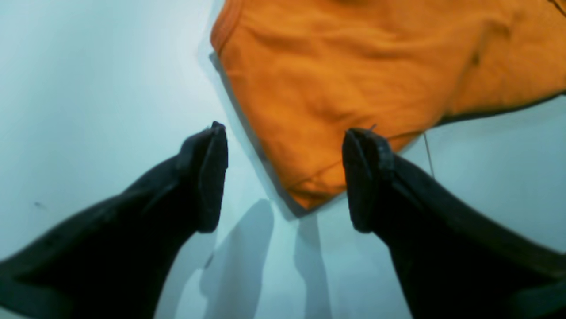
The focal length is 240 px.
### Estimate the distance from the camera to the t-shirt @ (353, 75).
The distance from the camera to the t-shirt @ (353, 75) comes out to 18.3 cm.

### Quick one: depth of point (261, 58)?
The distance from the camera to point (261, 58) comes out to 16.4 cm.

### Compute the depth of point (225, 202) in camera coordinates.
Point (225, 202) lies at roughly 15.7 cm from the camera.

### which of point (446, 117) and point (292, 168) does the camera see from farther away
Of point (446, 117) and point (292, 168), the one sitting further away is point (446, 117).

### Depth reading at point (320, 114)?
By my estimate, point (320, 114) is 16.9 cm from the camera.

### I'd like the distance from the camera to point (273, 249).
The camera sees point (273, 249) at a depth of 16.4 cm.

